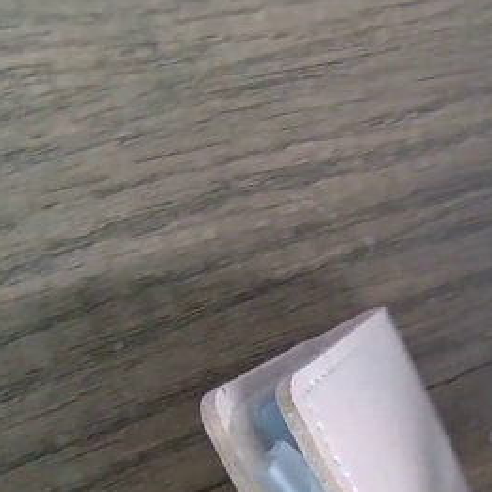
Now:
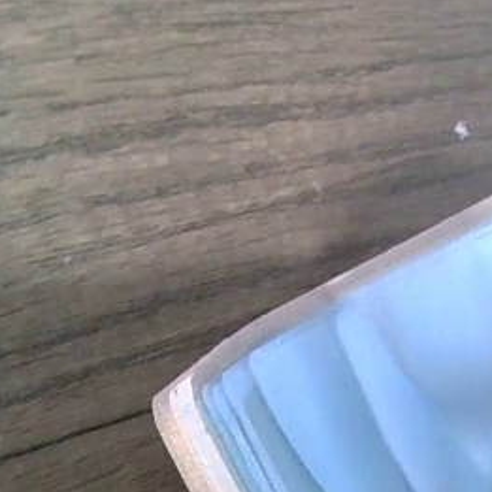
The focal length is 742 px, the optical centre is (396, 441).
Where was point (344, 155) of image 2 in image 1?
[396, 205]
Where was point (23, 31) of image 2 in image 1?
[66, 119]
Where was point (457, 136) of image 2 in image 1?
out of view
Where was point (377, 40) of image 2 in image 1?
[427, 79]
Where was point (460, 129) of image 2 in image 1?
out of view
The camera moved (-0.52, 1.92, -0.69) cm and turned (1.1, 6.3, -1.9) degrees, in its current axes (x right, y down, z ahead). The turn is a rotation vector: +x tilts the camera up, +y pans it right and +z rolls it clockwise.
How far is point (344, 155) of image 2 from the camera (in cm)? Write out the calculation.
Same point in image 1: (396, 205)
Lens distortion: small
Without the rotation = (396, 205) rotated by (-1.1, -6.3, 1.9) degrees = (322, 218)
Disparity in y = 218 - 155 = 63 px
Pixels from centre = 218 - 441 = -223 px
Depth = (focal length * move down - pixels from centre * move ahead) / disparity = (742 * 1.92 - (-223) * (-0.69)) / 63 = (1424.64 - 153.87) / 63 = 1270.77 / 63 = 20.2 cm
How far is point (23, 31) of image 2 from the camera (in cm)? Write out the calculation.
Same point in image 1: (66, 119)
Lens distortion: too large to triangulate
Estimated depth: about 15.3 cm
